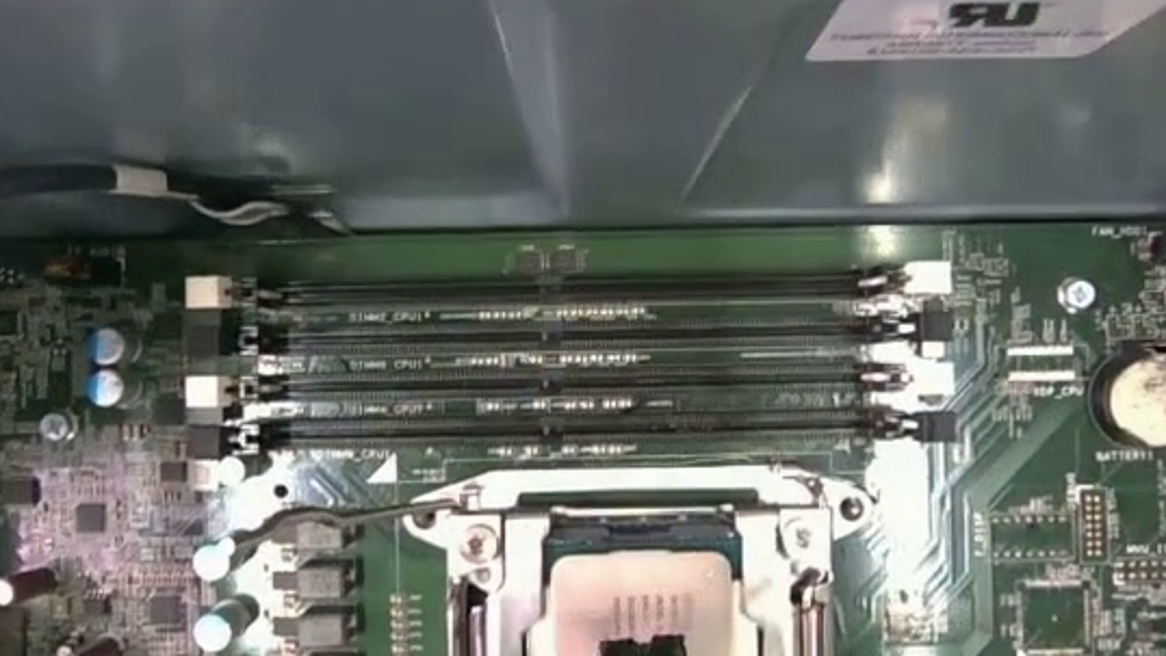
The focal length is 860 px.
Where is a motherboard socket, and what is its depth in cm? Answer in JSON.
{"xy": [477, 628], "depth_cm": 18.6}
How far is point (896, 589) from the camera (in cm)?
19.1
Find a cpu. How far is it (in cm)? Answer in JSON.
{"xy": [597, 594], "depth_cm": 18.3}
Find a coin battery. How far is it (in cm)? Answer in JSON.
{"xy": [1147, 397], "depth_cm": 18.7}
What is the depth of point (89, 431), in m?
0.19
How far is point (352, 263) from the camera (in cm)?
19.3
